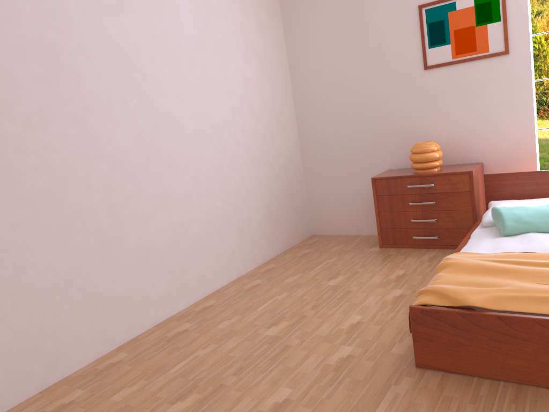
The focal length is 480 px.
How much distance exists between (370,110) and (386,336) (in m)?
2.40

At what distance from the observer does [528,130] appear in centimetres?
368

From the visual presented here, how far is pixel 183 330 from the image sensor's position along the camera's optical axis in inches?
118

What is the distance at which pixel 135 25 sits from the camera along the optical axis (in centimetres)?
311

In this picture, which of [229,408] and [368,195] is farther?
[368,195]

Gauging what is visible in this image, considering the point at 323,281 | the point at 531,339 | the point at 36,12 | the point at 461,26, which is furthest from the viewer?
the point at 461,26

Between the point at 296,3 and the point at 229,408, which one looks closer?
the point at 229,408

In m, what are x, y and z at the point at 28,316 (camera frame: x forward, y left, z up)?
(2.46, 1.27, -0.57)

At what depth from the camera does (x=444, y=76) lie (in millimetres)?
3925

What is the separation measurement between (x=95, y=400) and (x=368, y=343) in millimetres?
1394

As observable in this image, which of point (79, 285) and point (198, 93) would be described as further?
point (198, 93)

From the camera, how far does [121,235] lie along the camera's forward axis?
296 centimetres

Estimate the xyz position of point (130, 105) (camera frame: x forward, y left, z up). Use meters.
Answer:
(3.05, 0.93, 0.64)

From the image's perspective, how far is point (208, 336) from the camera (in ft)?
9.41

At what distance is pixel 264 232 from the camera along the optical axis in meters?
4.24

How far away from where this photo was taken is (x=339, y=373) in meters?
2.23

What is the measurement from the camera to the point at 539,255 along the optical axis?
240 centimetres

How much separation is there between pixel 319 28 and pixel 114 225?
8.87 ft

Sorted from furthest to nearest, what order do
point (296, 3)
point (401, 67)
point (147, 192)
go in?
point (296, 3)
point (401, 67)
point (147, 192)

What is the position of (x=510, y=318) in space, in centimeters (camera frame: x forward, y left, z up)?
(191, -94, -45)

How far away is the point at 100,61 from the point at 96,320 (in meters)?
1.55

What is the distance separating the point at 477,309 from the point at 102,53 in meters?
2.50

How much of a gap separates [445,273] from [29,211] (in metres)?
2.17
